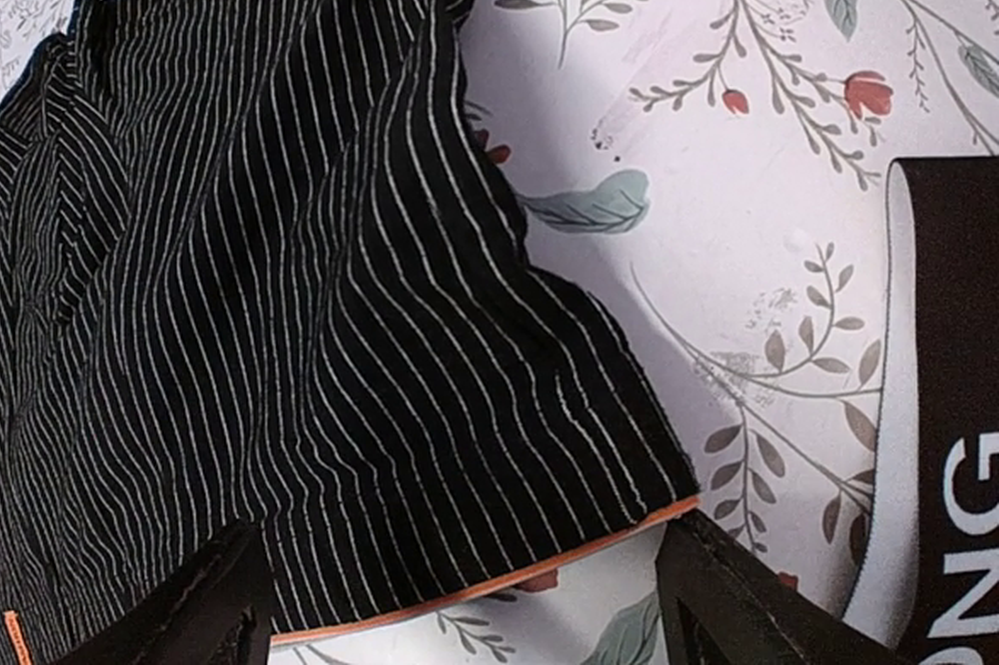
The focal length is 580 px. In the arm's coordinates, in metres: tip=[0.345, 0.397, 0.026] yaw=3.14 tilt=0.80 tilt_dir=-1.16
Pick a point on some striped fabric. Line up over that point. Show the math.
Striped fabric: pixel (237, 289)
Going straight down, the gripper lands at: (479, 541)
Error right in the image ≈ -0.066 m
Error up in the image ≈ 0.056 m
Image right, in the arm's axes = (cos(yaw), sin(yaw)) = (cos(3.14), sin(3.14)) = (-1.000, 0.002)
Image up, in the arm's axes = (-sin(yaw), cos(yaw)) = (-0.002, -1.000)
Move = error right × image right + error up × image up = -0.066 × (-1.000, 0.002) + 0.056 × (-0.002, -1.000) = (0.066, -0.056) m
Target = tip + move = (0.345, 0.397) + (0.066, -0.056) = (0.411, 0.341) m
Distance to move = √(0.066² + (-0.056)²) = 0.087 m
Lined up already (within 0.02 m)? 0.087 ≥ 0.02, so no
